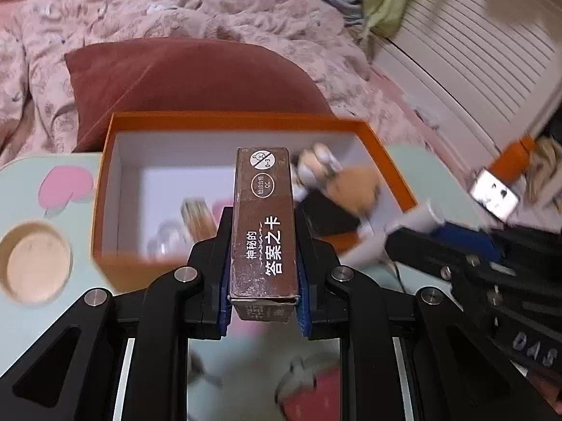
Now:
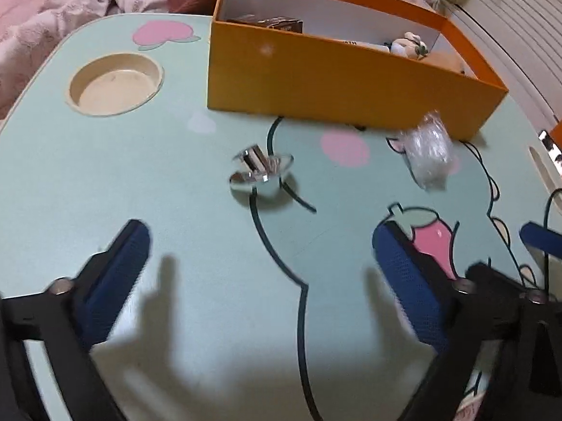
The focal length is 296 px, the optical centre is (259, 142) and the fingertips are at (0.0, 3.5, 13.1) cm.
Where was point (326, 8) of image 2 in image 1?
[226, 143]
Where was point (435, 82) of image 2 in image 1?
[338, 236]
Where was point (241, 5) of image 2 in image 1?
[132, 156]
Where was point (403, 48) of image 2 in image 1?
[311, 172]
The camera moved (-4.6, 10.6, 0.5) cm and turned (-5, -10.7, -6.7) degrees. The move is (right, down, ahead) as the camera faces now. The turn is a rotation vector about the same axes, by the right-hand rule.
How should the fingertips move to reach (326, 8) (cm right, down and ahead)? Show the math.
Match in image 1: (226, 143)
Lens distortion: too large to triangulate
Estimated depth: about 26.2 cm
Right of the camera: about 6.5 cm
Down from the camera: about -13.1 cm
Offset = (right, down, depth) - fingertips = (6.5, -13.1, 26.2) - (0.0, 3.5, 13.1) = (6.5, -16.6, 13.1) cm
Between the fingers? no
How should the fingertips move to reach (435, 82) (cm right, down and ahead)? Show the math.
Match in image 1: (338, 236)
Lens distortion: too large to triangulate
Estimated depth: about 17.6 cm
Right of the camera: about 12.2 cm
Down from the camera: about -4.2 cm
Offset = (right, down, depth) - fingertips = (12.2, -4.2, 17.6) - (0.0, 3.5, 13.1) = (12.2, -7.7, 4.5) cm
Between the fingers? no
